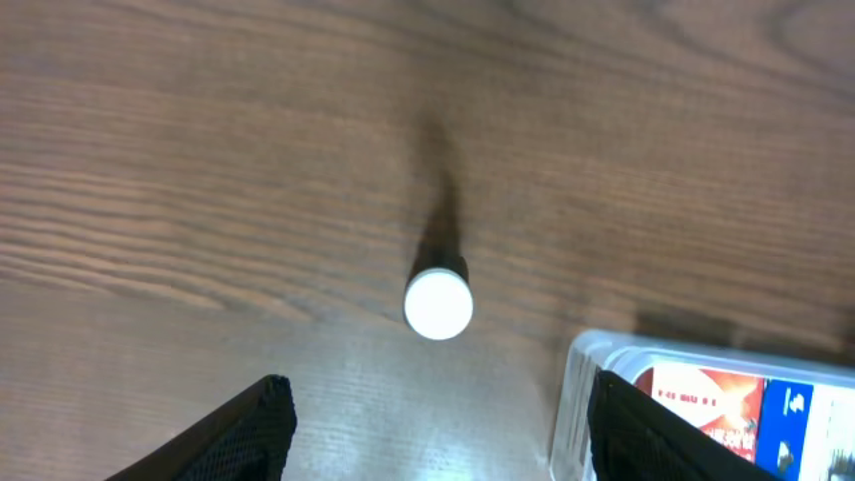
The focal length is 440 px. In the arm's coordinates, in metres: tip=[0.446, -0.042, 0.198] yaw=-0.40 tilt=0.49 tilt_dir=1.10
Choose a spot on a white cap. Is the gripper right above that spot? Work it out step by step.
White cap: at (437, 298)
Going straight down, the gripper lands at: (420, 326)
Offset right in the image: about 0.007 m
Offset up in the image: about 0.013 m
Image right, in the arm's axes = (cos(yaw), sin(yaw)) = (cos(-0.40), sin(-0.40)) = (0.921, -0.389)
Image up, in the arm's axes = (-sin(yaw), cos(yaw)) = (0.389, 0.921)
Move = offset right * image right + offset up * image up = 0.007 * (0.921, -0.389) + 0.013 * (0.389, 0.921) = (0.012, 0.009) m
Target = tip + move = (0.446, -0.042) + (0.012, 0.009) = (0.458, -0.033) m
Length of the move = sqrt(0.012^2 + 0.009^2) = 0.015 m
Lined up (within 0.02 m)? 0.015 < 0.02, so yes
